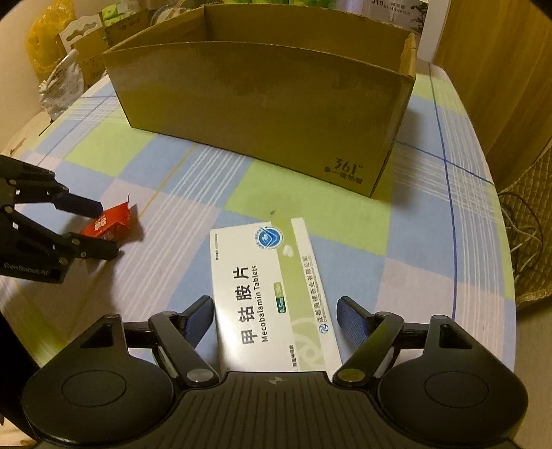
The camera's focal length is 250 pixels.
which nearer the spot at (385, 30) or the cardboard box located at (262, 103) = the cardboard box located at (262, 103)
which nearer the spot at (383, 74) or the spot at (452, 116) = the spot at (383, 74)
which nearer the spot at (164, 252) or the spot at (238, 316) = the spot at (238, 316)
